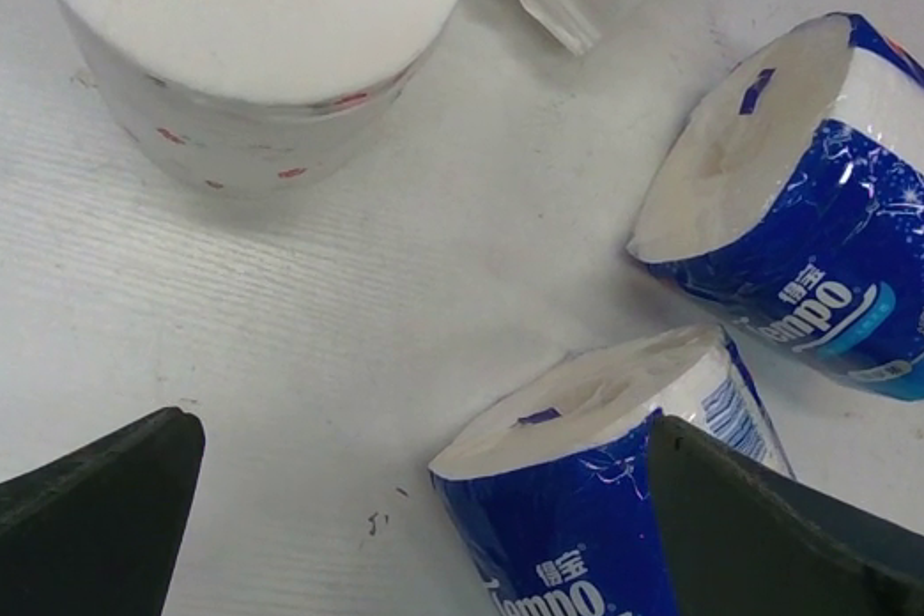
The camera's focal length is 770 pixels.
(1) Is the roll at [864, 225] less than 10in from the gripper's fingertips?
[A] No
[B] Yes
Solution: [B] Yes
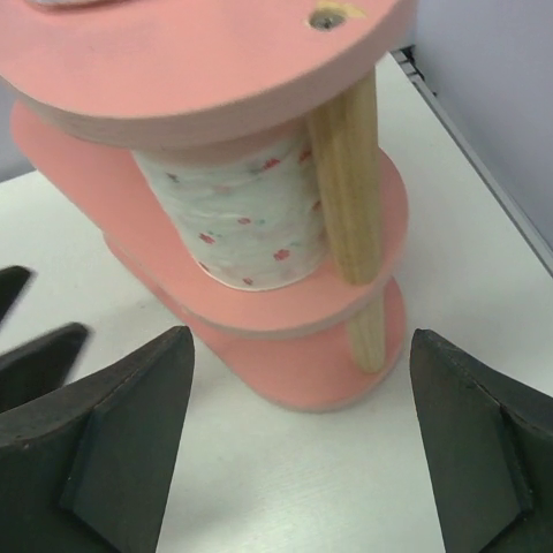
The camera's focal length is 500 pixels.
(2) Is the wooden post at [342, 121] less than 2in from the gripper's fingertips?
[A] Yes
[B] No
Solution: [B] No
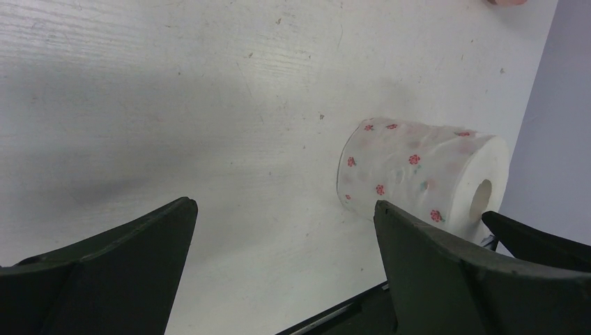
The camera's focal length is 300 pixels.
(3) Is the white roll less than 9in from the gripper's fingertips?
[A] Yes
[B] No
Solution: [A] Yes
